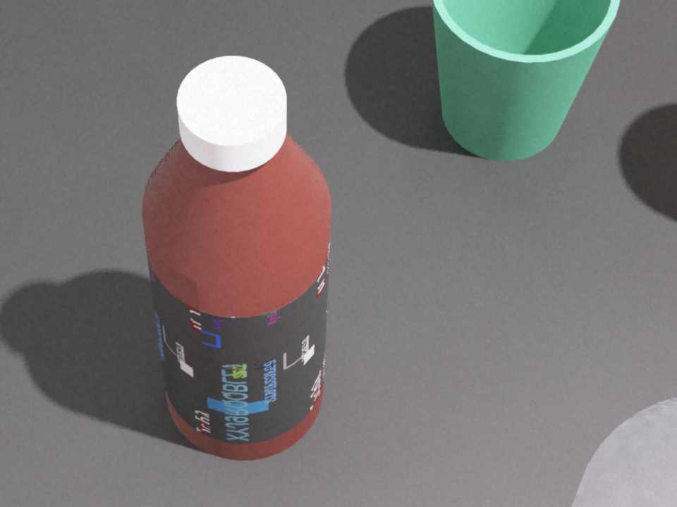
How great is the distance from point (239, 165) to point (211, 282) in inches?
1.84

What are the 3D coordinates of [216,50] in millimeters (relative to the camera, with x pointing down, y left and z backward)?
(-83, 50, -720)

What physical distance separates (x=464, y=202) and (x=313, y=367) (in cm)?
12.2

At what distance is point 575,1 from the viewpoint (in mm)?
671

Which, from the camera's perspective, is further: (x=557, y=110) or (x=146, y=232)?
(x=557, y=110)

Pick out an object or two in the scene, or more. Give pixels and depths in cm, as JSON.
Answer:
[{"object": "bottle", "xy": [238, 265], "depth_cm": 51.5}]

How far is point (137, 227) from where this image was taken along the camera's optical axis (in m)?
0.676

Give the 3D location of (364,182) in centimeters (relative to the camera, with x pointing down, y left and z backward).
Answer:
(-2.8, -1.0, -68.9)

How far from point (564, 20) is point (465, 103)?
0.054 metres

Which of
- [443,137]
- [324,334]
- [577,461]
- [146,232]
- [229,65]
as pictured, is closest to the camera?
[229,65]

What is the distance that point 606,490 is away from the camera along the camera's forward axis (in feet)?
1.355

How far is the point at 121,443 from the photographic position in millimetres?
631

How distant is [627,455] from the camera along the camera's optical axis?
41.2 cm

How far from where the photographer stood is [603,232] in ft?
2.234

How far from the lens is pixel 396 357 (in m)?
0.652

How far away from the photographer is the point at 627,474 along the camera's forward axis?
0.406 meters

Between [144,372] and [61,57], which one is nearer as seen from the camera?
[144,372]

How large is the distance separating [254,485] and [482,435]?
0.084m
